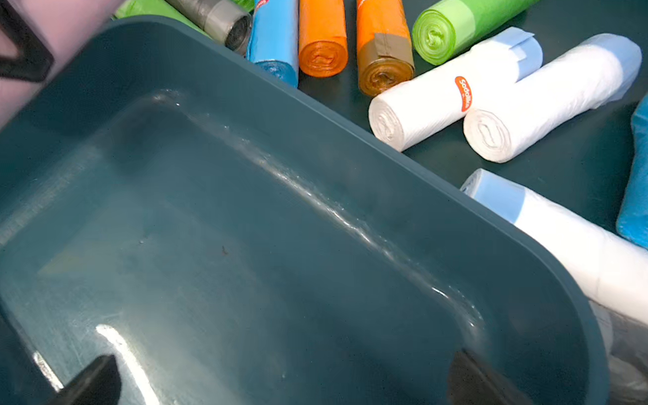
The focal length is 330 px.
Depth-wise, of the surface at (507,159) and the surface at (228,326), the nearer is the surface at (228,326).
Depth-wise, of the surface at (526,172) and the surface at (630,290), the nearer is the surface at (630,290).
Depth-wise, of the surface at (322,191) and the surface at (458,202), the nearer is the surface at (458,202).
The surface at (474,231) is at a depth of 0.204 m.
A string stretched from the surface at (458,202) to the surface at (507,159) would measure 0.120 m.
